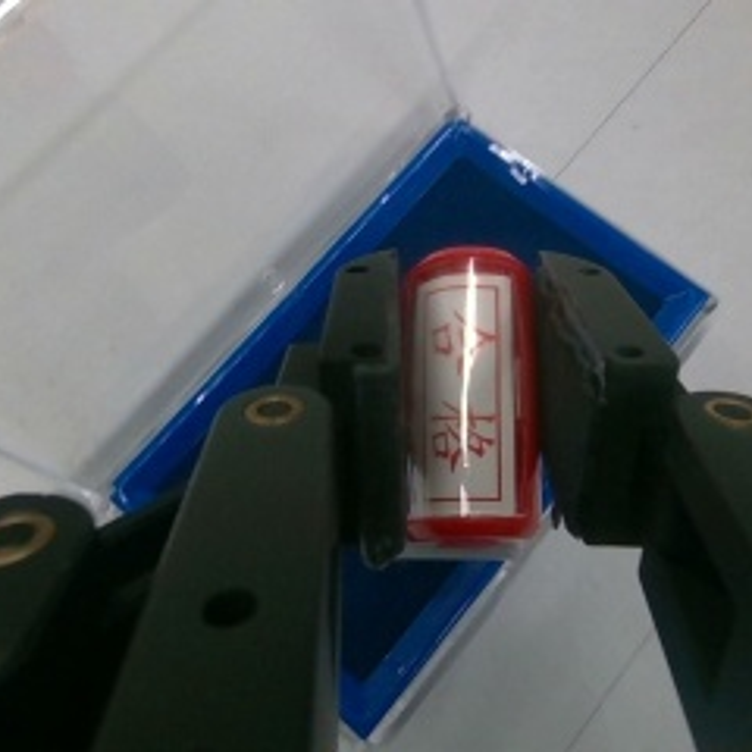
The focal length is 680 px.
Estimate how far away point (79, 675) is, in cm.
6.1
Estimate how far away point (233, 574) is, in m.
0.06
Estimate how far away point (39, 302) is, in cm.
19.0
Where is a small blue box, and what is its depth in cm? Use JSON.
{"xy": [468, 195], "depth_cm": 17.9}
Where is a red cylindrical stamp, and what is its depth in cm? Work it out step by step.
Position in the image: (468, 286)
Edge pixels: (469, 248), (474, 540)
Size in the image = √((474 - 469)² + (540 - 248)²) = 292 px
Physical size ≈ 4.5 cm
Distance from the camera = focal length · physical size / size in the image = 680 · 4.5 / 292 = 10.5 cm
